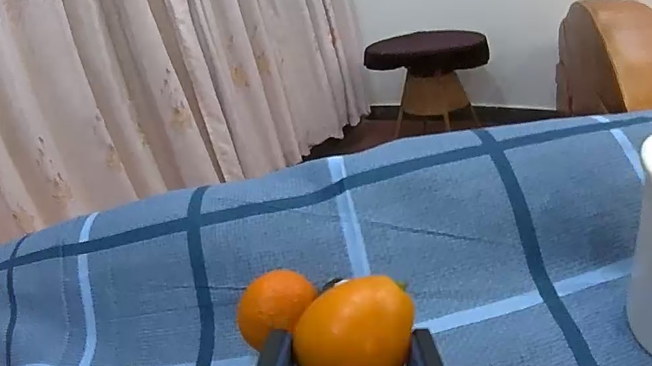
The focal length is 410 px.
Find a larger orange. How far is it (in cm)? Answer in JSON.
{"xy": [352, 337], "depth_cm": 10.6}
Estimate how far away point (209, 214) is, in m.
0.27
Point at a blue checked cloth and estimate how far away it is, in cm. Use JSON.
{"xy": [507, 229], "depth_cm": 23.6}
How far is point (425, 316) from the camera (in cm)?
22.8
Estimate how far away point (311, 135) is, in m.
2.07
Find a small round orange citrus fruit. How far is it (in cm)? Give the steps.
Pixel: (275, 298)
Opposite edges: (245, 342), (295, 272)
Apparent span = sqrt((295 - 245)**2 + (342 - 272)**2) = 86 px
Physical span ~ 4.8 cm
Depth = focal length * physical span / apparent span = 410 * 4.8 / 86 = 22.9 cm
